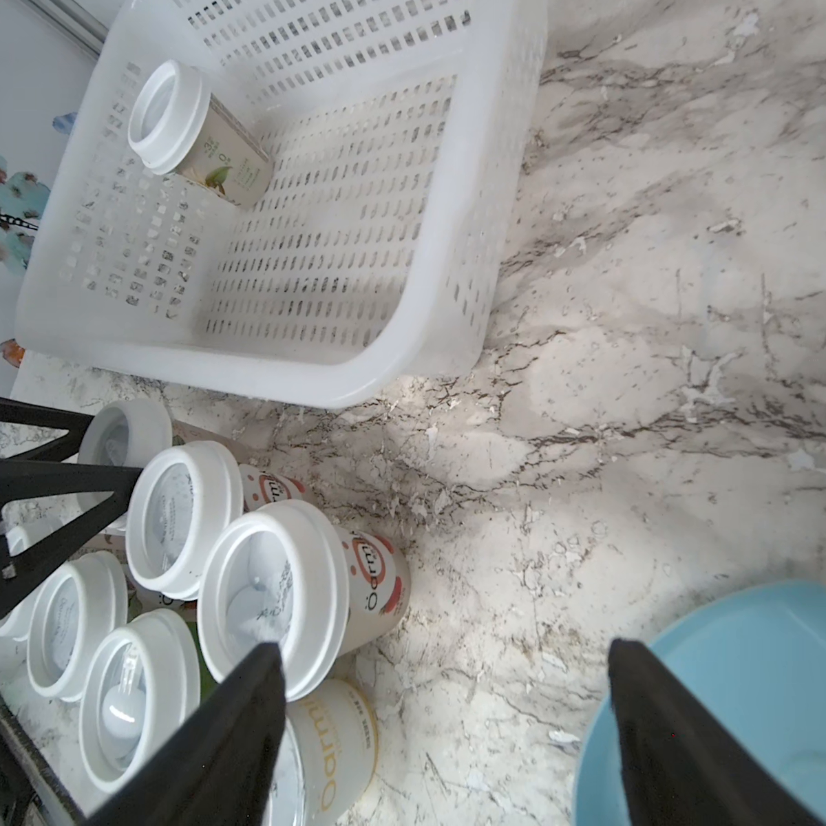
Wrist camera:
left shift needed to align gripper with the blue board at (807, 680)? no
